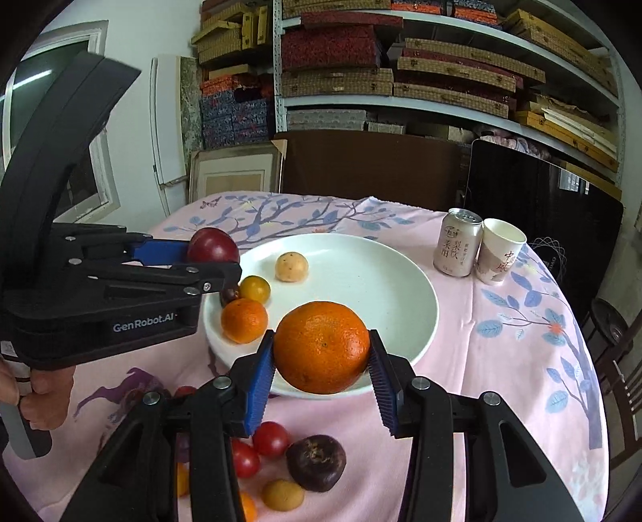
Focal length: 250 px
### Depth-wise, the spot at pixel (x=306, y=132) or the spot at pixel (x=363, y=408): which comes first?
spot at pixel (x=363, y=408)

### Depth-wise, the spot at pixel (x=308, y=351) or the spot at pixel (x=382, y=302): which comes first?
spot at pixel (x=308, y=351)

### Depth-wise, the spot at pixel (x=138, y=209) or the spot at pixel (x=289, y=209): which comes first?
spot at pixel (x=289, y=209)

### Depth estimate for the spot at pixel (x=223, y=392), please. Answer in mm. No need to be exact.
71

